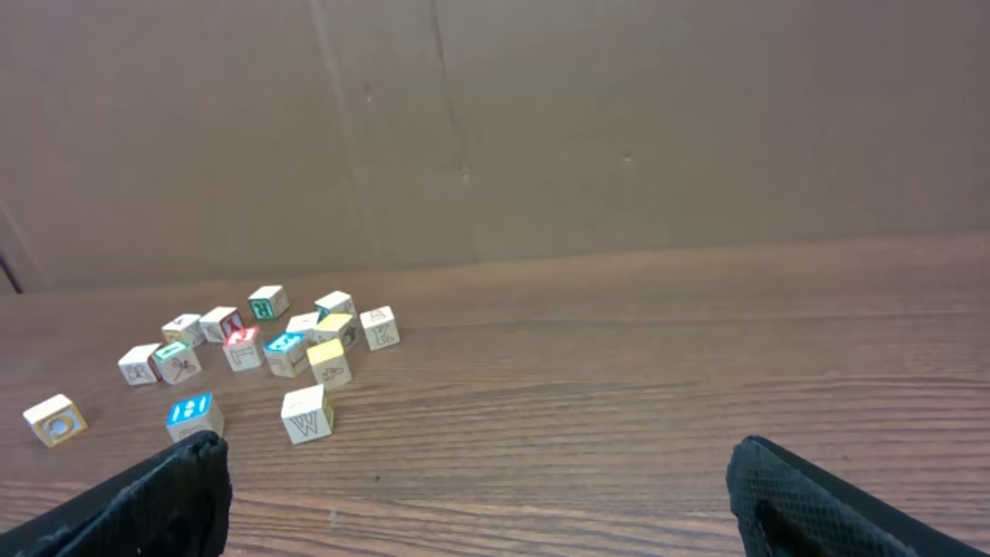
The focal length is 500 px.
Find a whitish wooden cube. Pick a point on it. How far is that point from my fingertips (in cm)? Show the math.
Where the fingertips would meet: at (489, 461), depth: about 9.5 cm
Whitish wooden cube: at (53, 416), depth: about 43.2 cm
Ahead = object depth - fingertip depth = 43.2 - 9.5 = 33.7 cm
Right of the fingertips: about -38.0 cm
Down from the fingertips: about 8.7 cm
Straight-line distance = sqrt(ahead^2 + right^2 + down^2) = sqrt(33.7^2 + (-38.0)^2 + 8.7^2) = 51.5 cm
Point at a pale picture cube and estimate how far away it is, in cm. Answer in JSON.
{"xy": [194, 415], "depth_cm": 39.6}
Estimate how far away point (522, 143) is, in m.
0.587
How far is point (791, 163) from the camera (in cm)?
53.9
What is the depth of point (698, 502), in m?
0.289
